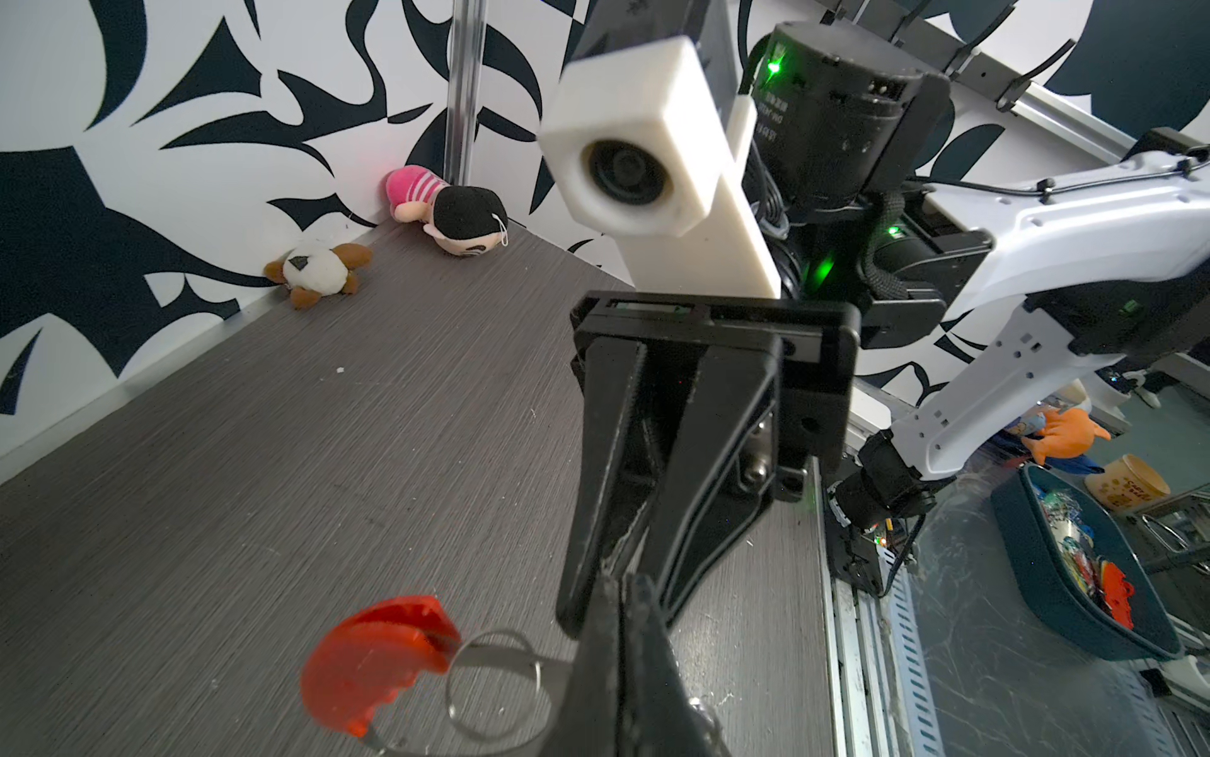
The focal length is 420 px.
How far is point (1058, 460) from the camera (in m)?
0.809
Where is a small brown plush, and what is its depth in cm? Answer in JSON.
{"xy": [317, 274], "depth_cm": 49.2}
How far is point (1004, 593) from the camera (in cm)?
60.2
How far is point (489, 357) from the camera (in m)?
0.547
